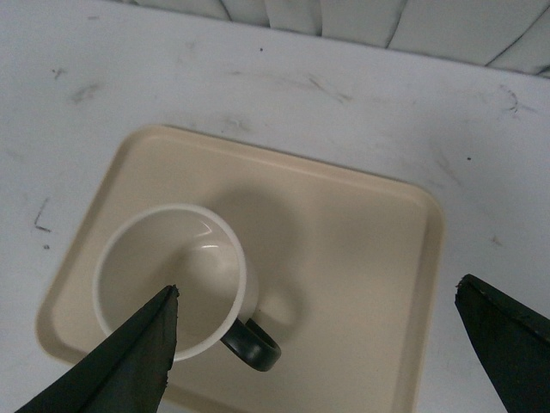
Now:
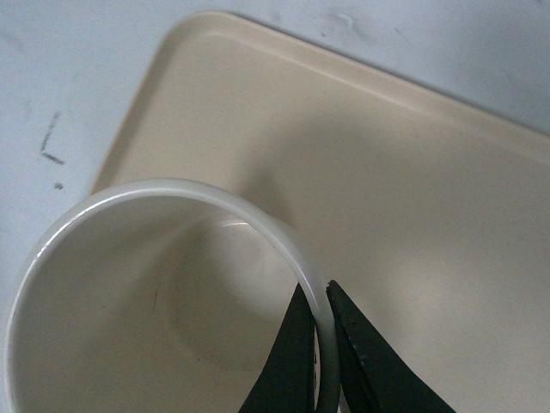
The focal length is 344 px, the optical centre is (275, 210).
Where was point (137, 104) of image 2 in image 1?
[105, 184]
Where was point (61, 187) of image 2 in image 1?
[48, 247]
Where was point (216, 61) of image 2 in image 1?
[156, 153]
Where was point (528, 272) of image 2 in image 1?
[361, 252]
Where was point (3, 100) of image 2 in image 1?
[6, 194]
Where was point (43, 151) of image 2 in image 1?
[36, 224]
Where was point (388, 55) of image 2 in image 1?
[262, 139]
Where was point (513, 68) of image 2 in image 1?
[333, 138]
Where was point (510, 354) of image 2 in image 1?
[361, 305]
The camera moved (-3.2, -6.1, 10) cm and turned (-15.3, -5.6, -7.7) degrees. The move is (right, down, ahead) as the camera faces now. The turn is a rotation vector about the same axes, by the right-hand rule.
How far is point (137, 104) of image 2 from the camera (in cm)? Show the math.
Match in image 1: (105, 184)
Lens distortion: small
Without the rotation = (105, 184) rotated by (15.3, 5.6, 7.7) degrees = (147, 69)
Shift in y = 69 - 104 = -35 px
Pixels from centre = 69 - 210 = -141 px
Depth = (focal length · move down - pixels from centre · move ahead) / shift = (344 · (-6.1) - (-141) · 10) / (-35) = (-2098.4 - (-1410)) / (-35) = -688.4 / (-35) = 19.7 cm
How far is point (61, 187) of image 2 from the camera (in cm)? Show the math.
Match in image 1: (48, 247)
Lens distortion: small
Without the rotation = (48, 247) rotated by (15.3, 5.6, 7.7) degrees = (93, 128)
Shift in y = 128 - 187 = -59 px
Pixels from centre = 128 - 210 = -82 px
Depth = (focal length · move down - pixels from centre · move ahead) / shift = (344 · (-6.1) - (-82) · 10) / (-59) = (-2098.4 - (-820)) / (-59) = -1278.4 / (-59) = 21.7 cm
